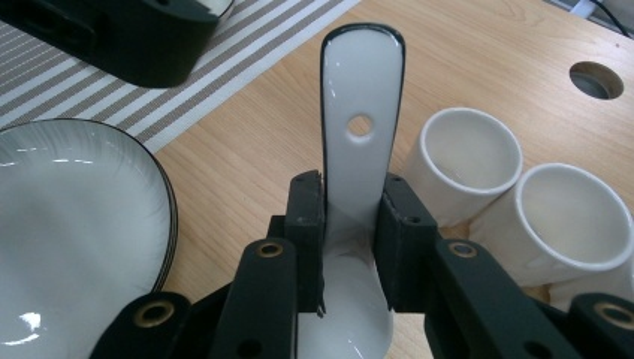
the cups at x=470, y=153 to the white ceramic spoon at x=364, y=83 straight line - 17.9 centimetres
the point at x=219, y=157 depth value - 26.5 centimetres
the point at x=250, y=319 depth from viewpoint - 5.2 centimetres
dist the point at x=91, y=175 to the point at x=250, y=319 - 24.2 centimetres
